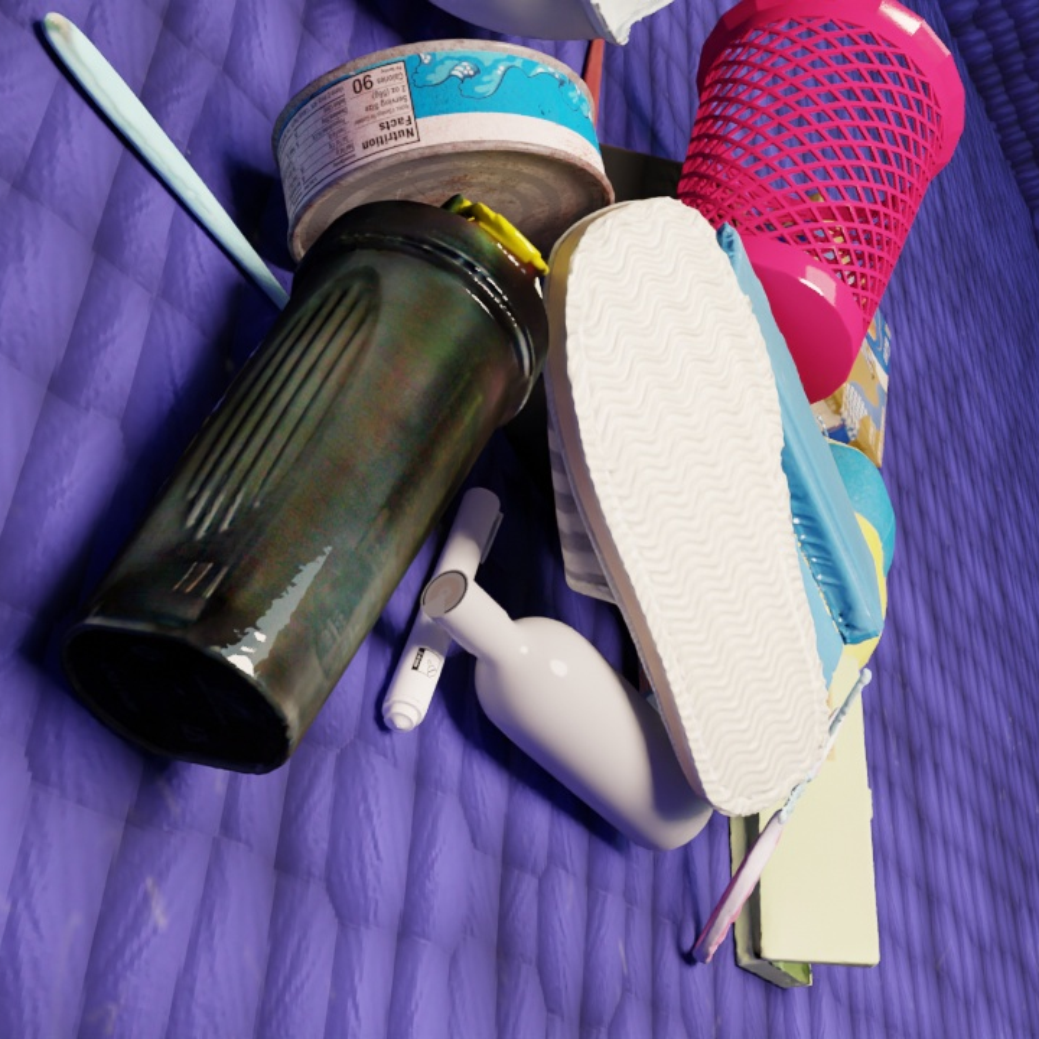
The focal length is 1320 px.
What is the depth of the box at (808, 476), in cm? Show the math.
Edges: (723, 226), (832, 668)
True span parallel to the image plane ≈ 23.9 cm
Span in the image = √((832 - 723)² + (668 - 226)²) = 455 px
Depth = focal length × true span / span in the image = 1320 × 23.9 / 455 = 69.3 cm
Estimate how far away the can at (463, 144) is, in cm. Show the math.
Edges: (273, 151), (600, 140)
True span parallel to the image plane ≈ 13.2 cm
Span in the image = √((600 - 273)² + (151 - 140)²) = 327 px
Depth = focal length × true span / span in the image = 1320 × 13.2 / 327 = 53.3 cm
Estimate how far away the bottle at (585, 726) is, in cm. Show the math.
Edges: (436, 577), (695, 837)
True span parallel to the image plane ≈ 15.8 cm
Span in the image = √((695 - 436)² + (837 - 577)²) = 367 px
Depth = focal length × true span / span in the image = 1320 × 15.8 / 367 = 56.8 cm
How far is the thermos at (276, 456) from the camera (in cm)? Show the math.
Edges: (477, 229), (134, 744)
True span parallel to the image plane ≈ 20.8 cm
Span in the image = √((477 - 134)² + (744 - 229)²) = 619 px
Depth = focal length × true span / span in the image = 1320 × 20.8 / 619 = 44.4 cm
